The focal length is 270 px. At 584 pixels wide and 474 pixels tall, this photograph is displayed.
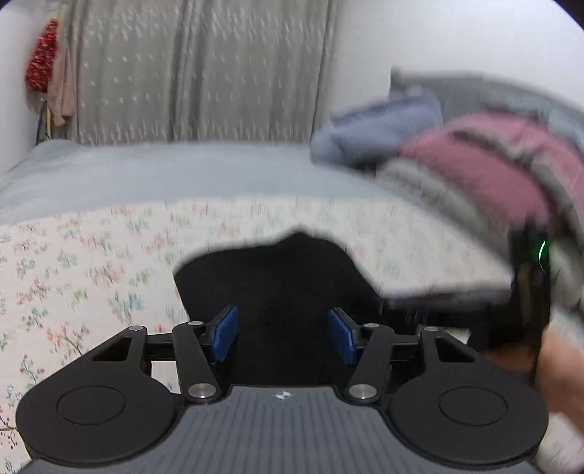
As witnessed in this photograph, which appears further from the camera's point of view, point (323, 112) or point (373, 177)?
point (323, 112)

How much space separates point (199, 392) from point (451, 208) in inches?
29.81

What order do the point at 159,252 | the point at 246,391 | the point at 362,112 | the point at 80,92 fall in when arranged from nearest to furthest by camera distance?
the point at 246,391
the point at 159,252
the point at 362,112
the point at 80,92

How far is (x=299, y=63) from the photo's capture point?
1.880 m

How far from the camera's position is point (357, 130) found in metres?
0.936

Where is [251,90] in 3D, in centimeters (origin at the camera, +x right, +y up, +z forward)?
(-25.6, 125.4, 188.4)

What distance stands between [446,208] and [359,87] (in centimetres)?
160.0

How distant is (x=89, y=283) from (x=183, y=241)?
15.3 cm

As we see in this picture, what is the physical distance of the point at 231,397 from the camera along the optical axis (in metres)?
0.060

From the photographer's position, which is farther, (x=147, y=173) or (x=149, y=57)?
(x=149, y=57)

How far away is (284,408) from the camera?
5.7 centimetres

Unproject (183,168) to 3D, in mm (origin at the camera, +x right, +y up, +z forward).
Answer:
(-294, 236, 737)

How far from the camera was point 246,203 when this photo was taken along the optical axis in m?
0.538

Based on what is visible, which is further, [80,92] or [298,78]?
[298,78]

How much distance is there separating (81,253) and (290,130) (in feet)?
7.059

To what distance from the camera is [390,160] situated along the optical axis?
87.3 centimetres

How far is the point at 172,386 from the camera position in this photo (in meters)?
0.189

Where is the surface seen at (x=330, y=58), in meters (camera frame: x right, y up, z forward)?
(0.400, 1.648, 1.921)

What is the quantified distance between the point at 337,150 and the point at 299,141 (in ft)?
4.661

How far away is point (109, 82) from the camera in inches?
55.67

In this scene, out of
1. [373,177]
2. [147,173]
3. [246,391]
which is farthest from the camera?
[373,177]

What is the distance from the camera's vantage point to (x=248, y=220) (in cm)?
47.7

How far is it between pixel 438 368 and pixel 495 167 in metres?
0.686
